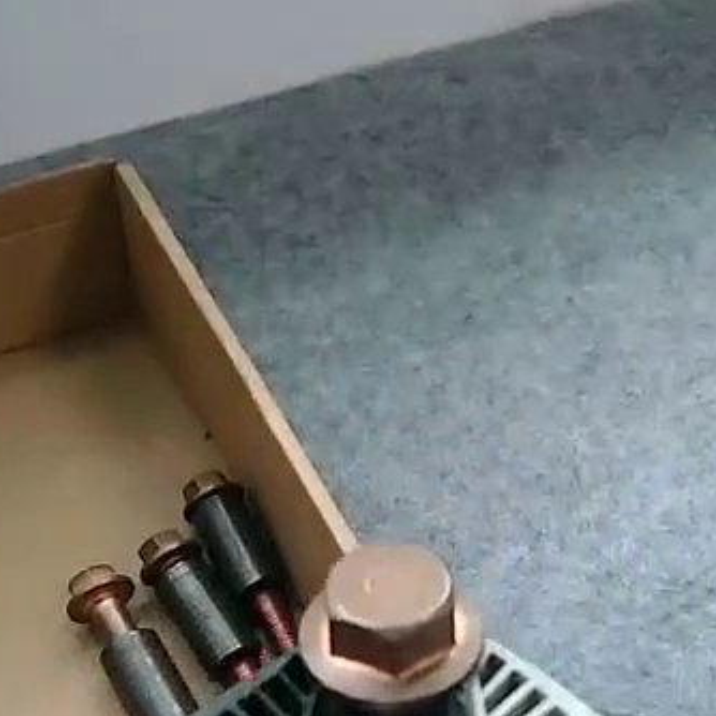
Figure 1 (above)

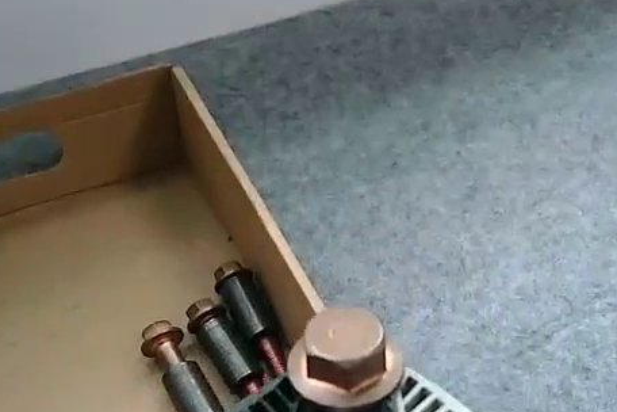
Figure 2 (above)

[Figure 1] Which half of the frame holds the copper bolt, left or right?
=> left
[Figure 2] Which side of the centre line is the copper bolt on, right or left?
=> left
